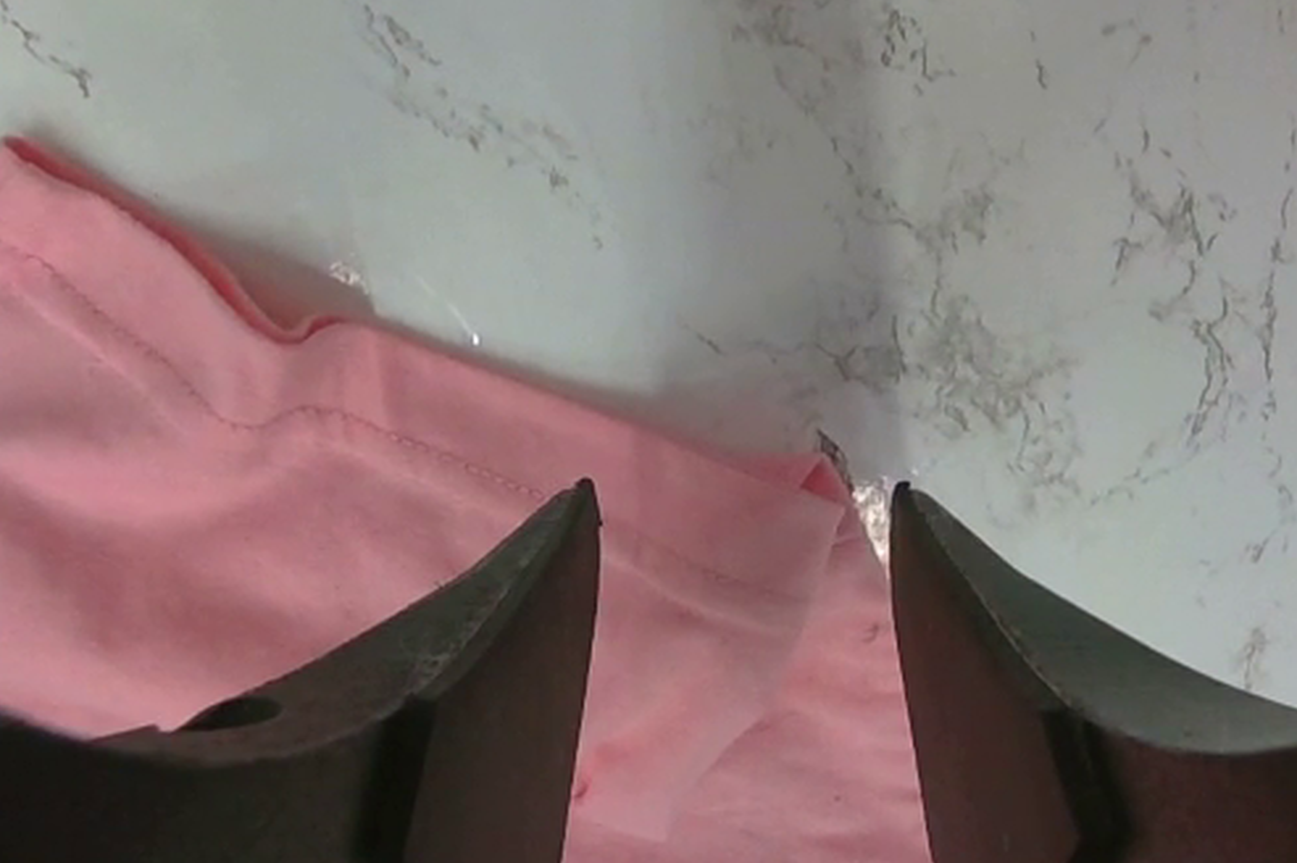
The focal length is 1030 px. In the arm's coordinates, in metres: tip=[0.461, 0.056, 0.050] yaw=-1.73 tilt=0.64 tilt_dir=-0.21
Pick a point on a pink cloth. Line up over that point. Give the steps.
Pink cloth: pixel (177, 488)
Where the gripper would land: (737, 450)
Gap right in the image ≈ -0.097 m
Gap up in the image ≈ -0.004 m
Image right, in the arm's axes = (cos(yaw), sin(yaw)) = (cos(-1.73), sin(-1.73)) = (-0.159, -0.987)
Image up, in the arm's axes = (-sin(yaw), cos(yaw)) = (0.987, -0.159)
Move = gap right × image right + gap up × image up = -0.097 × (-0.159, -0.987) + (-0.004) × (0.987, -0.159) = (0.011, 0.096) m
Goal = tip + move = (0.461, 0.056) + (0.011, 0.096) = (0.472, 0.152) m
Distance to move = √(0.011² + 0.096²) = 0.097 m
Lined up to begin with (within 0.02 m)? 0.097 ≥ 0.02, so no
